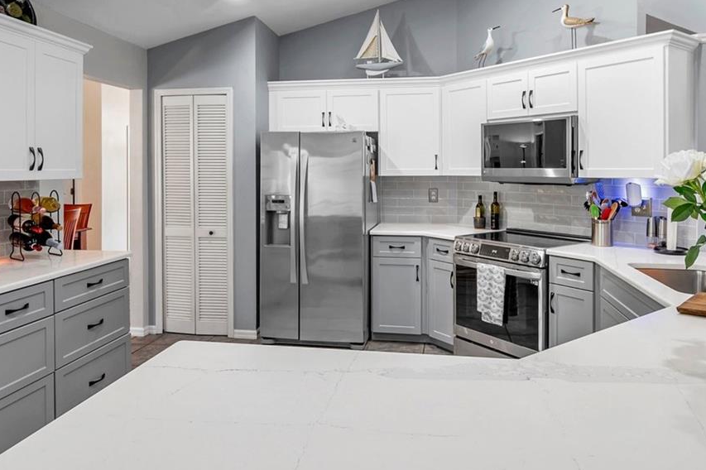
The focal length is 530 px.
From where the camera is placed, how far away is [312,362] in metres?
1.29

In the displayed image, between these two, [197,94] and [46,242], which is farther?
[197,94]

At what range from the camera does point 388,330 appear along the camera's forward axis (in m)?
4.33

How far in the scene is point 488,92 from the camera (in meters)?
3.88

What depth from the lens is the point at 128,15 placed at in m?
3.55

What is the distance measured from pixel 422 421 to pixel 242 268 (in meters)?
3.62

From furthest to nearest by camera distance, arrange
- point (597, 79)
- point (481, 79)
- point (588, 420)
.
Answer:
point (481, 79), point (597, 79), point (588, 420)

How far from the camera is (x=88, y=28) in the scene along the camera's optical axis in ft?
11.8

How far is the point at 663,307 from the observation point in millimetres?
2077

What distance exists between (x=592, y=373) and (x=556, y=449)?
0.38 m

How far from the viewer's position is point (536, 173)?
139 inches

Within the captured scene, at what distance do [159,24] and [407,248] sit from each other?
2567 millimetres

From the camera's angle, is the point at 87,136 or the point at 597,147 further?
the point at 87,136

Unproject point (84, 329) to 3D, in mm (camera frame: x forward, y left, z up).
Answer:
(2906, 1420, -479)

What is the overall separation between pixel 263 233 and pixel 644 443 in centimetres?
364

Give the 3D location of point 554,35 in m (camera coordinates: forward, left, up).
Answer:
(3.62, -1.46, 1.45)

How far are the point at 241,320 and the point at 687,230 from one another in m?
3.34

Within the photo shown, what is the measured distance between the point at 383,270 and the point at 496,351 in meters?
1.09

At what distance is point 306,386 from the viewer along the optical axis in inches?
45.2

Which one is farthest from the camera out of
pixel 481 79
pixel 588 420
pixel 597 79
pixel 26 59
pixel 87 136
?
pixel 87 136

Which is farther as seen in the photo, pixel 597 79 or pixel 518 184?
pixel 518 184

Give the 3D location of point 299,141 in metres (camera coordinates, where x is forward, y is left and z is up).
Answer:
(4.11, 0.42, 0.76)

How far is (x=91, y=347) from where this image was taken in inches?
117
